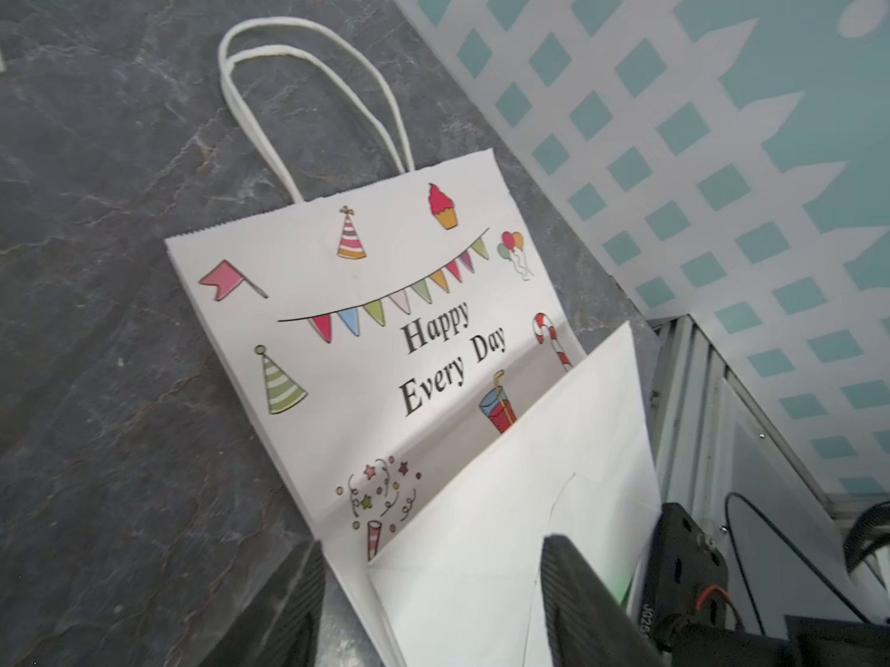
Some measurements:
- What planar nudge makes the fingers point straight at the white paper bag seen at <380, 309>? Reply in plain English.
- 2.4 centimetres to the left and 1.0 centimetres up in the gripper's own frame.
- Find the distance between the white paper bag seen at <380, 309> and the camera. Tell me briefly.
- About 20.5 centimetres from the camera.
